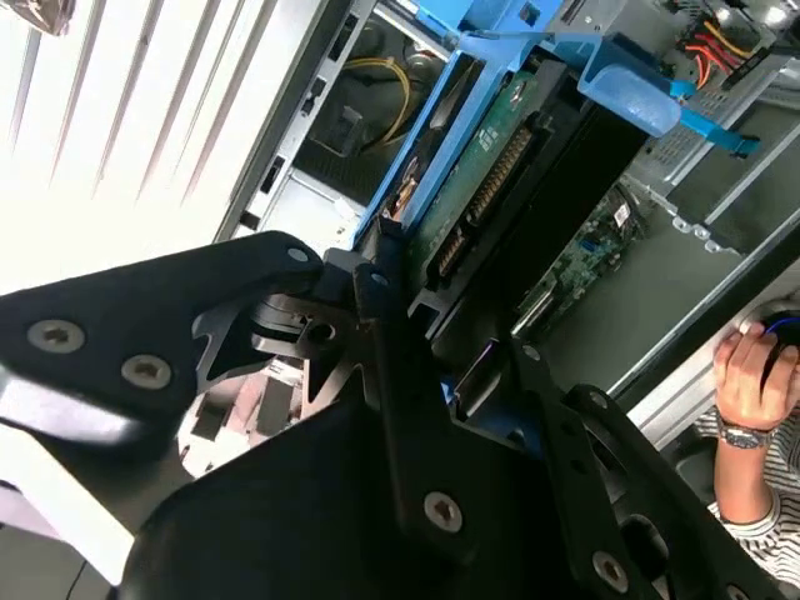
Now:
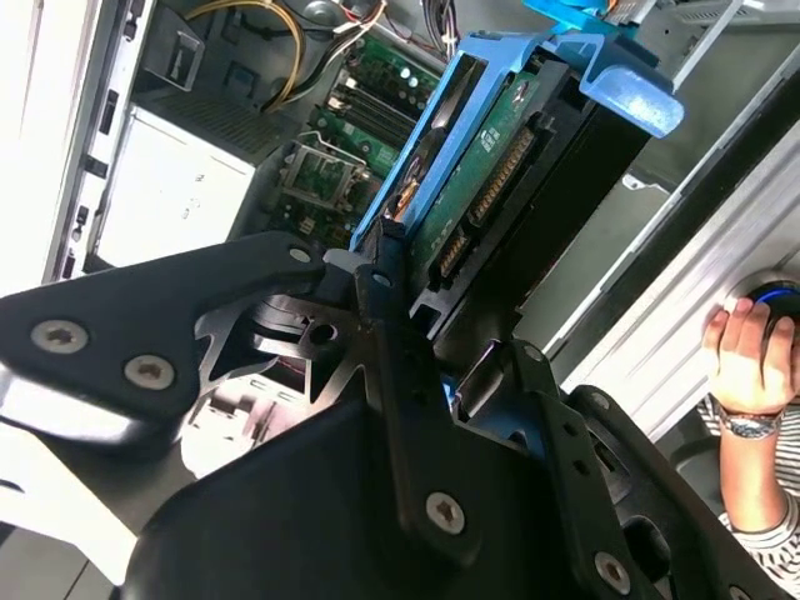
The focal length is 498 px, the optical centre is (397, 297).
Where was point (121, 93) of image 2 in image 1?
[287, 159]
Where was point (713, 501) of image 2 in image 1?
[704, 493]
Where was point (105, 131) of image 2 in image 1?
[265, 191]
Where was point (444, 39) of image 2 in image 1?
hidden
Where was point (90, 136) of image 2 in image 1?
[252, 195]
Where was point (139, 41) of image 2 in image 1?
[313, 116]
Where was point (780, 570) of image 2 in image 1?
[764, 554]
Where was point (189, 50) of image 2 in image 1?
[351, 123]
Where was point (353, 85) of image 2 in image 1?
hidden
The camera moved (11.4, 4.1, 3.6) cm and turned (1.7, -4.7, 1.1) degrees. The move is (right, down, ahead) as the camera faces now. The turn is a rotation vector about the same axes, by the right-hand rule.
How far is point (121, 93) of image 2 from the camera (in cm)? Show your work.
Match in image 1: (287, 159)
Lens distortion: small
Without the rotation = (287, 159) rotated by (-1.7, 4.7, -1.1) degrees = (327, 178)
Shift in x = 327 - 121 = 206 px
Pixels from centre = 327 - 397 = -70 px
Depth = (focal length * move right - pixels from centre * move ahead) / shift = (498 * 11.4 - (-70) * 3.6) / 206 = (5677.2 - (-252)) / 206 = 5929.2 / 206 = 28.8 cm
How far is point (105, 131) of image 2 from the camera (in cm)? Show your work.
Match in image 1: (265, 191)
Lens distortion: small
Without the rotation = (265, 191) rotated by (-1.7, 4.7, -1.1) degrees = (307, 210)
Shift in x = 307 - 105 = 202 px
Pixels from centre = 307 - 397 = -90 px
Depth = (focal length * move right - pixels from centre * move ahead) / shift = (498 * 11.4 - (-90) * 3.6) / 202 = (5677.2 - (-324)) / 202 = 6001.2 / 202 = 29.7 cm
